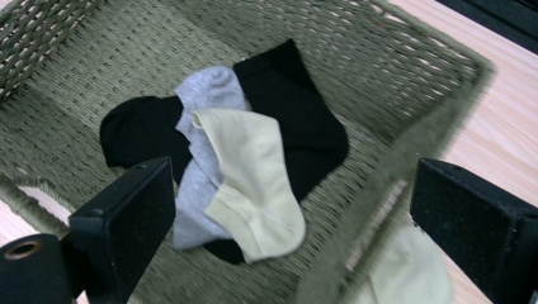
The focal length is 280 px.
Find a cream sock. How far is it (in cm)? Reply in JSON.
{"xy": [254, 208], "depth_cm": 26.5}
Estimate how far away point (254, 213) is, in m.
0.27
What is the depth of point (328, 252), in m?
0.25
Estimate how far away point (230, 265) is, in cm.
27.1
